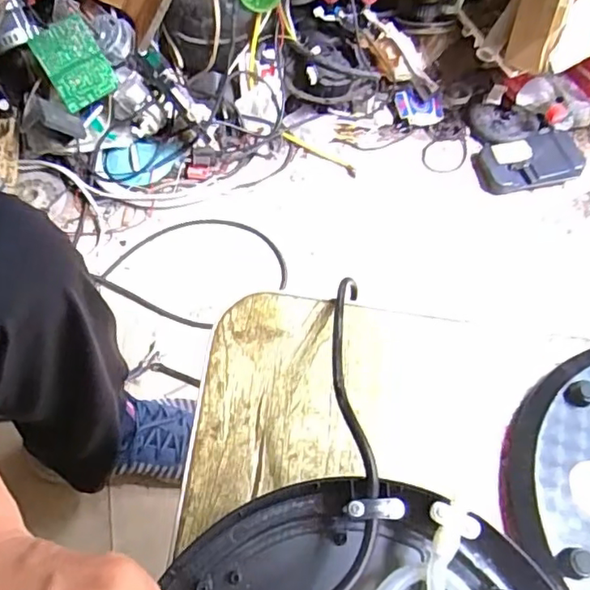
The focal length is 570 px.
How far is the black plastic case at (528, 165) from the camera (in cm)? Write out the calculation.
Edges: (476, 177), (580, 149)
Physical size ~ 19.4 cm
Size in the image = sqrt((580 - 476)**2 + (177 - 149)**2) = 108 px
Distance from the camera = focal length * physical size / size in the image = 570 * 19.4 / 108 = 102.4 cm
